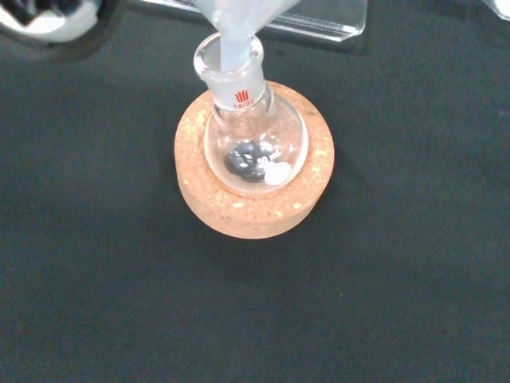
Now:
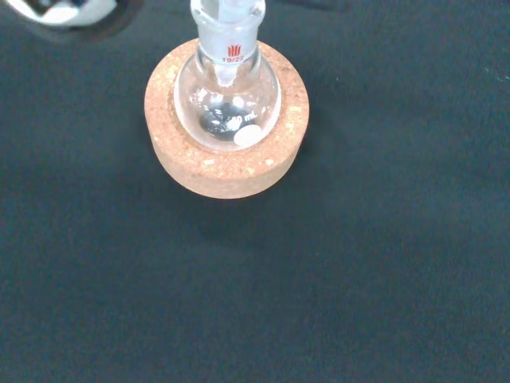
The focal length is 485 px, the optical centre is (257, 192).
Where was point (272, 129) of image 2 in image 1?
[298, 172]
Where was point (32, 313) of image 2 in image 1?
[59, 356]
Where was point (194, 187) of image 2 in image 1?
[221, 227]
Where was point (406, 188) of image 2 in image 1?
[427, 229]
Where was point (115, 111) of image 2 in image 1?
[141, 151]
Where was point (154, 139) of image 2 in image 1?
[184, 182]
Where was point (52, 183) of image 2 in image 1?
[80, 223]
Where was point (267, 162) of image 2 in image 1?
[294, 205]
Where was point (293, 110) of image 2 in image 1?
[319, 154]
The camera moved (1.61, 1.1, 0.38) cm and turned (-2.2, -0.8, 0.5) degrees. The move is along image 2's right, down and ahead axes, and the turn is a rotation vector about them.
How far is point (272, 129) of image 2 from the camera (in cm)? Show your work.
Match in image 1: (298, 172)
Lens distortion: small
With the camera's turn undone = (298, 172) rotated by (2.2, 0.8, -0.5) degrees = (305, 153)
Parallax in x = 305 - 272 = 33 px
Pixels from centre = 305 - 257 = 48 px
Depth = (focal length * move right - pixels from centre * move ahead) / parallax = (485 * 1.61 - 48 * 0.38) / 33 = (780.85 - 18.24) / 33 = 762.61 / 33 = 23.1 cm
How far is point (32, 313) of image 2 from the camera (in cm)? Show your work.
Match in image 1: (59, 356)
Lens distortion: small
With the camera's turn undone = (59, 356) rotated by (2.2, 0.8, -0.5) degrees = (71, 336)
Parallax in x = 71 - 32 = 39 px
Pixels from centre = 71 - 257 = -186 px
Depth = (focal length * move right - pixels from centre * move ahead) / parallax = (485 * 1.61 - (-186) * 0.38) / 39 = (780.85 - (-70.68)) / 39 = 851.53 / 39 = 21.8 cm
